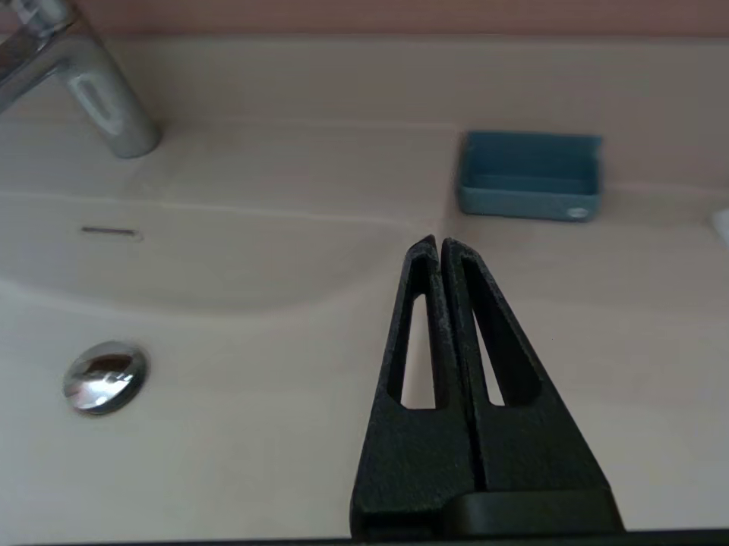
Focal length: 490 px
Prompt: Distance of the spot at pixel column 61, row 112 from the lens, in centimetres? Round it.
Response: 53 cm

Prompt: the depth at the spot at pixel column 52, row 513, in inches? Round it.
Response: 16 in

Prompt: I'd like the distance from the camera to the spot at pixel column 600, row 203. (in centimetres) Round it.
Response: 39 cm

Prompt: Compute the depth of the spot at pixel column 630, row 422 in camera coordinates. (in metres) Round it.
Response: 0.31 m

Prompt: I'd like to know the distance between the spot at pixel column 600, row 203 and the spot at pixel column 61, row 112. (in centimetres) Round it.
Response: 54 cm

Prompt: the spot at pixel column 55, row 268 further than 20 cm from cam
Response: yes

